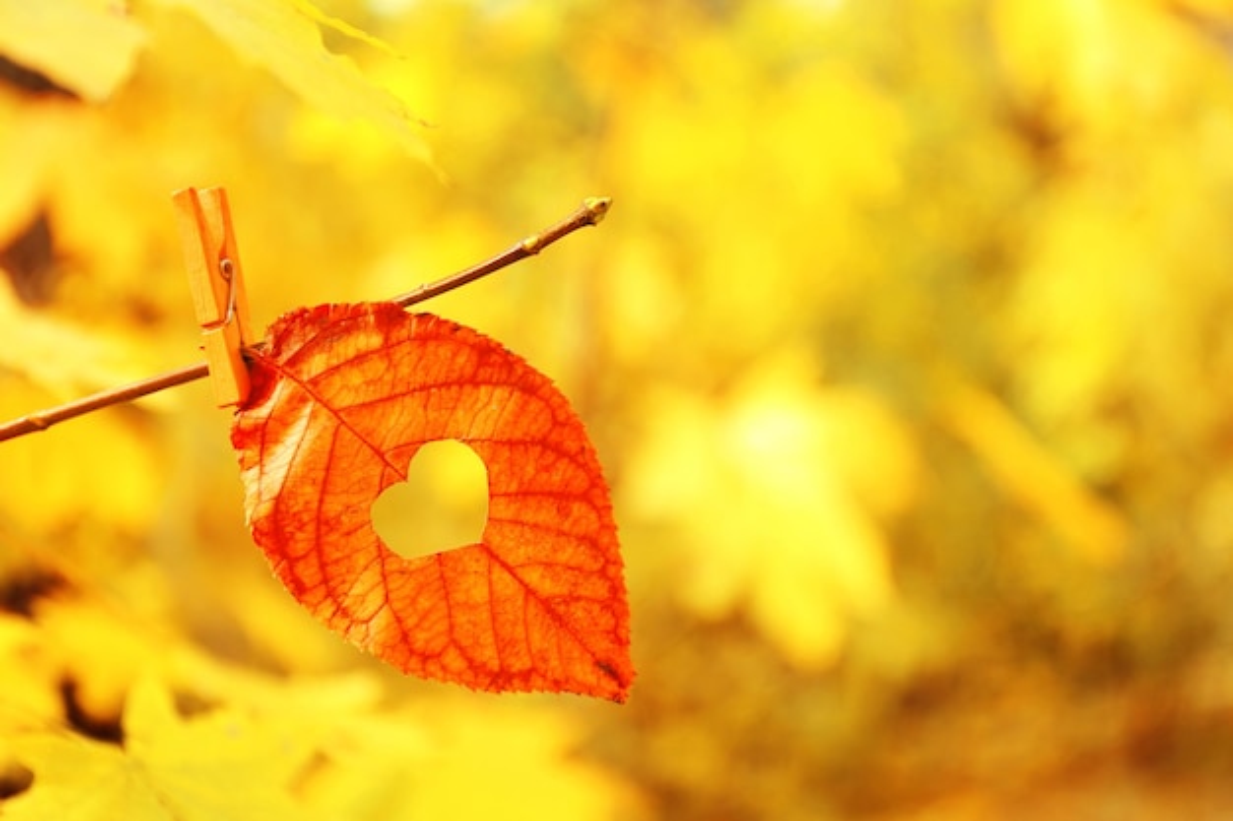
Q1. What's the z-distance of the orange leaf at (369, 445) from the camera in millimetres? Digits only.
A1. 404

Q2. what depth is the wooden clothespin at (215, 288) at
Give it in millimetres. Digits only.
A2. 402

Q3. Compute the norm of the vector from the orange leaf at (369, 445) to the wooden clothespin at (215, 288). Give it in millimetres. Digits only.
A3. 44

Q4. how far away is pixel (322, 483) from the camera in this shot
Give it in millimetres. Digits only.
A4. 401

